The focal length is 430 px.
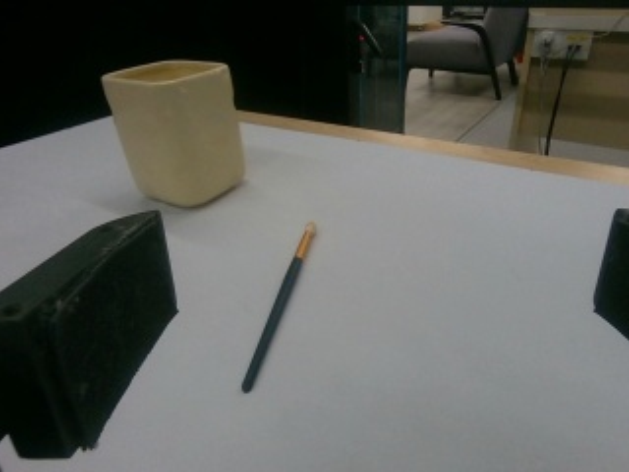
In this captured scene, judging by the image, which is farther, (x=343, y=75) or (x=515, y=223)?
(x=343, y=75)

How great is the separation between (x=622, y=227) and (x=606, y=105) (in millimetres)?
1583

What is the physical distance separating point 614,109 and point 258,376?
155.1 centimetres

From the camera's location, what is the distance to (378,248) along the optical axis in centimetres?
31.7

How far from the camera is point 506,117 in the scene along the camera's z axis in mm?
2879

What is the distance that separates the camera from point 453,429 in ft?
0.608

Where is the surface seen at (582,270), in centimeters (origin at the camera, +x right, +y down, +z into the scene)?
(17.8, 2.3, 26.8)

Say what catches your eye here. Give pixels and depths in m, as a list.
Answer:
- cream square cup (173, 128): 0.351 m
- thin dark brush (278, 301): 0.267 m

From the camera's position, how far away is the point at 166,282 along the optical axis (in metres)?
0.091

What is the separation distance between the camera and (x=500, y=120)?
9.206 ft

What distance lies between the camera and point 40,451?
6.6 centimetres

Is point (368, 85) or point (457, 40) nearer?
point (368, 85)

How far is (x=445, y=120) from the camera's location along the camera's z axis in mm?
2889

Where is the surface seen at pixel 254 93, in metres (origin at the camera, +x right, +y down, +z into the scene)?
(-0.217, -0.526, 1.600)

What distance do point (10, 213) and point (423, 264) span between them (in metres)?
0.376

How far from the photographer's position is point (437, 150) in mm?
535

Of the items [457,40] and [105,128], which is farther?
[457,40]

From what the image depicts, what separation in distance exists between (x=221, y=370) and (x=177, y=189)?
19.8 cm
